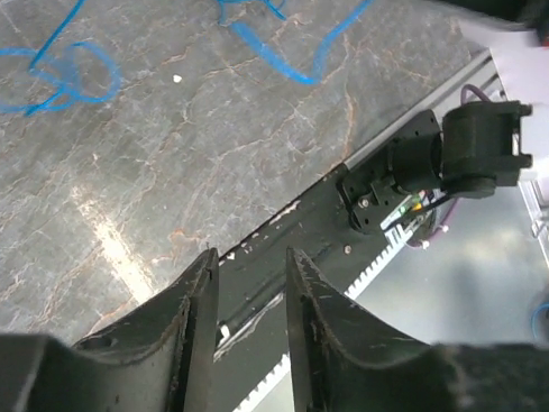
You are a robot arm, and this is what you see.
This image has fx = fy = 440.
[request] camera to point (495, 177) distance pls
No need to be exact.
[reply] 408 mm.
[request] Nearer to camera: point (499, 330), or point (170, 411)?
[reply] Point (170, 411).
[request] Find the real distance, not the image one, between point (80, 256) and point (429, 27). No need to be exact.
[reply] 532 mm.
[request] What is the depth value of point (172, 8)? No need to be exact.
[reply] 371 mm.
[request] How far is point (80, 256) from me, looking through this camera? No need to be exact.
[reply] 314 mm.
